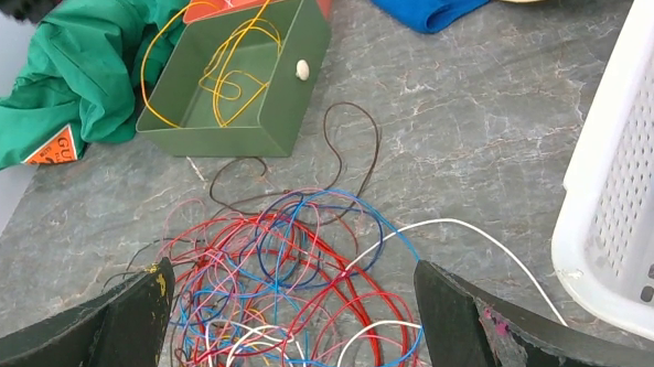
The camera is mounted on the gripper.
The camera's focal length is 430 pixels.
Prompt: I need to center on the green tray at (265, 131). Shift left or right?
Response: left

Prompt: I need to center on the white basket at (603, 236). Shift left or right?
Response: right

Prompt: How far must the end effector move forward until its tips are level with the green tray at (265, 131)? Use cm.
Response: 25.8 centimetres

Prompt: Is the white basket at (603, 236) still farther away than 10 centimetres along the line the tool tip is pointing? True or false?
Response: false

